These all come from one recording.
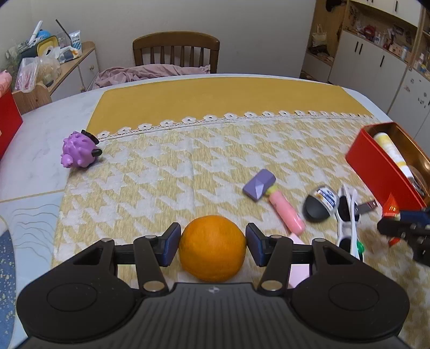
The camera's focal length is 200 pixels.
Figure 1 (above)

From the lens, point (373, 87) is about 58.4 inches away.
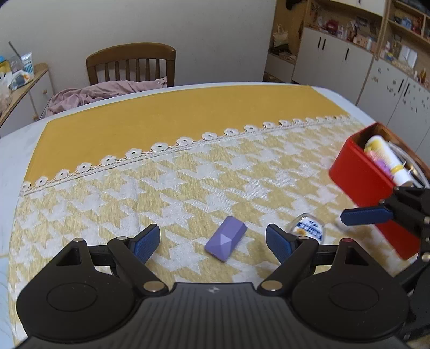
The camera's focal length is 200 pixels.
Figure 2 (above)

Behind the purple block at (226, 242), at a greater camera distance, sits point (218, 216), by 1.3 inches.
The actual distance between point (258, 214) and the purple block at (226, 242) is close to 2.1 inches.
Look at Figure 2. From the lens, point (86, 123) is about 11.3 inches away.
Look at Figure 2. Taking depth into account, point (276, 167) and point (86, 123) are 12.3 inches apart.
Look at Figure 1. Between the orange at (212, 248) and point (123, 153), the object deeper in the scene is point (123, 153).
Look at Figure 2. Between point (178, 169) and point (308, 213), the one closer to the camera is point (308, 213).
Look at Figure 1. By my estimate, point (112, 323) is 1.6 inches from the camera.
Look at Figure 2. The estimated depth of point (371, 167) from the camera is 7.2 inches.
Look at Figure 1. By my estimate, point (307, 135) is 12.1 inches from the camera.
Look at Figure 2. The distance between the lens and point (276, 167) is 9.8 inches.
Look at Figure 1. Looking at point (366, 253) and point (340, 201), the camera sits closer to point (366, 253).
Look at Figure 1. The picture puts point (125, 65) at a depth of 34.8 inches.
